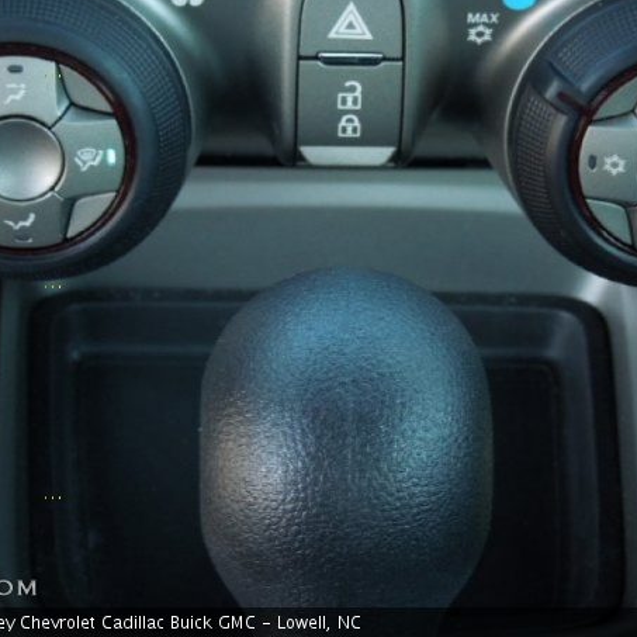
Which is the far one, point (217,120) or the gearshift lever?
Answer: point (217,120)
Please tell me whether point (196,277) or the dial center cap at pixel (18,159) is farther from the camera.
Answer: point (196,277)
From this vantage point, how far off is the left climate knob at pixel (27,125)?
Answer: around 0.444 meters
Point (207,6) is how far from the camera?
Answer: around 0.468 meters
Please estimate how far the left climate knob at pixel (27,125) lies from point (101,116).
Answer: around 0.015 meters
Along the viewing direction, how far away is point (101,116)?
Answer: around 0.447 meters
Between the gearshift lever at pixel (345,446) and the dial center cap at pixel (18,159), what's the distance?
Answer: around 0.099 meters
